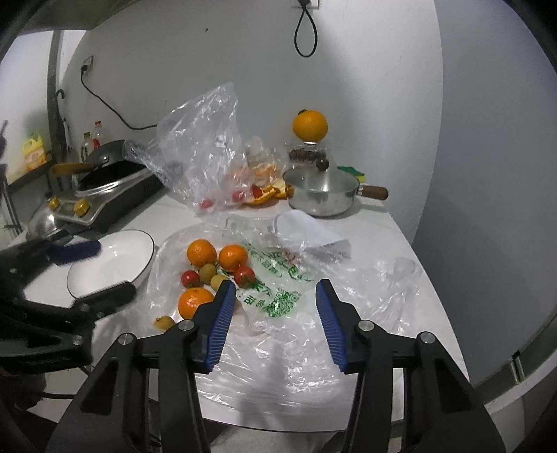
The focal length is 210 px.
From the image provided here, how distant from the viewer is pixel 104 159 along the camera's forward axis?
0.457m

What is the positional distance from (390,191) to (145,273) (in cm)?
76.5

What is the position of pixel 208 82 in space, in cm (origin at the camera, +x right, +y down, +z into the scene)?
(-22.1, -48.4, 57.0)

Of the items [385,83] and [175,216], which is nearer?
[175,216]

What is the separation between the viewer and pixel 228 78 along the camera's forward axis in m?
0.561

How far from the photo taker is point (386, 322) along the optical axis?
0.180m

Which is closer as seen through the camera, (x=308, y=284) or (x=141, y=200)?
(x=308, y=284)

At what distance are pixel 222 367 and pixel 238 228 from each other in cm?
18.9

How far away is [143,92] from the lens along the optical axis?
1.920 feet

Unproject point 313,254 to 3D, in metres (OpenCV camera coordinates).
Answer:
(0.051, 0.036, 0.284)

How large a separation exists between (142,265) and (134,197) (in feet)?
0.841

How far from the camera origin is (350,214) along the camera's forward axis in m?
0.442

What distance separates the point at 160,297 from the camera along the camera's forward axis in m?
0.229

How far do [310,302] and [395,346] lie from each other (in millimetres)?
177

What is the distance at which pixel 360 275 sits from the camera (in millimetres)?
243

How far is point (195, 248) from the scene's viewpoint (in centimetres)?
28.0

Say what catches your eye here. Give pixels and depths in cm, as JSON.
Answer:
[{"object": "white bowl", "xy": [111, 265], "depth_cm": 28.9}, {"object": "wok", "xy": [104, 181], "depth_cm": 41.3}, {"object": "orange", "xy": [310, 125], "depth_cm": 50.6}, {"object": "crumpled paper", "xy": [306, 237], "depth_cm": 27.4}, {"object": "steel pot", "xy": [320, 192], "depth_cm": 39.3}]
